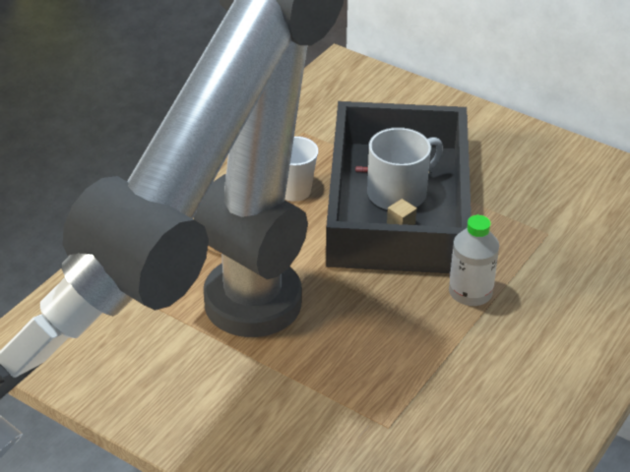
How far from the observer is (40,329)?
1280mm

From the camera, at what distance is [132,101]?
129.55 inches

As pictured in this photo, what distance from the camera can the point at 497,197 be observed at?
1.915 meters

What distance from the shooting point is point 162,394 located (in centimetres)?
161.3

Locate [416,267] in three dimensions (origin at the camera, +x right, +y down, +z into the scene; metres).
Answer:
(0.143, 0.045, 1.782)

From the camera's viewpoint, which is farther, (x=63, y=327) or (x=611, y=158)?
(x=611, y=158)

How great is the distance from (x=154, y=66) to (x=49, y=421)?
124.5 cm

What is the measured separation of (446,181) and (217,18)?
181.3cm

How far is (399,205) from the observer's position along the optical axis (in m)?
1.846

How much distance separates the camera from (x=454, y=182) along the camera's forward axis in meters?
1.934

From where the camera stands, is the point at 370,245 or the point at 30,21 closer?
the point at 370,245

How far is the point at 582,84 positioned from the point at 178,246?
0.998 metres

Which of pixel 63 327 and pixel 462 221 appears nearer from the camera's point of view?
pixel 63 327

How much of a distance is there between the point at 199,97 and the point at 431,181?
66.2 centimetres

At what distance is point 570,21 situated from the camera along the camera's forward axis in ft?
6.557

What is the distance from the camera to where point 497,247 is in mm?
1693

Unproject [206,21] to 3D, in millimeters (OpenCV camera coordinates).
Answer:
(-308, -609, 3587)
